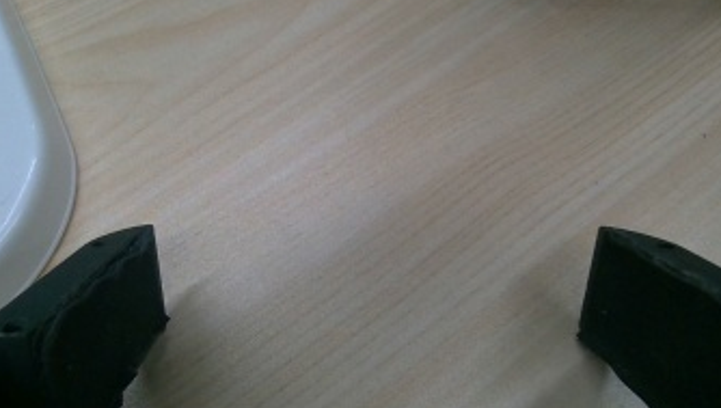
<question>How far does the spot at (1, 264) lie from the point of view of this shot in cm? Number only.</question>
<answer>9.3</answer>
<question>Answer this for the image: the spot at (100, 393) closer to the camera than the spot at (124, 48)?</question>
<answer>Yes</answer>
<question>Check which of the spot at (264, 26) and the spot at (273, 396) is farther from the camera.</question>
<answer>spot at (264, 26)</answer>
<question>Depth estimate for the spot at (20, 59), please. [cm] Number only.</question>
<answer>11.9</answer>
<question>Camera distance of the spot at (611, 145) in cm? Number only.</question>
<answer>12.6</answer>
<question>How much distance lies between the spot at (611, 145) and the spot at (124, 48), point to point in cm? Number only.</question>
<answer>13.9</answer>
